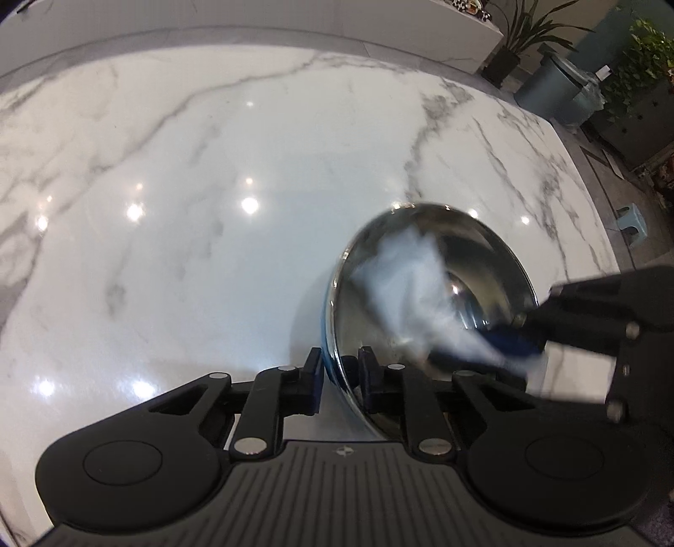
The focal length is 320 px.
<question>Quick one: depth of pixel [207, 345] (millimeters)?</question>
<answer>167</answer>
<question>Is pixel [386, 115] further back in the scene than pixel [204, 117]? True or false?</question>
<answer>True</answer>
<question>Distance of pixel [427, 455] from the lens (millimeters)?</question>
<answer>56</answer>
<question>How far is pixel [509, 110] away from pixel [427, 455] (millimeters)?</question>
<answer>522</answer>
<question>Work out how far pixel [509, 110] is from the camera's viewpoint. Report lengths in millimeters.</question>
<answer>397</answer>
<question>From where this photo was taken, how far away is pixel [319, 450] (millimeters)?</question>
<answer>59</answer>
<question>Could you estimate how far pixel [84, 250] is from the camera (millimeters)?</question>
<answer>155</answer>
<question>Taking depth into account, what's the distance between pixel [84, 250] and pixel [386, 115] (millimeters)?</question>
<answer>289</answer>
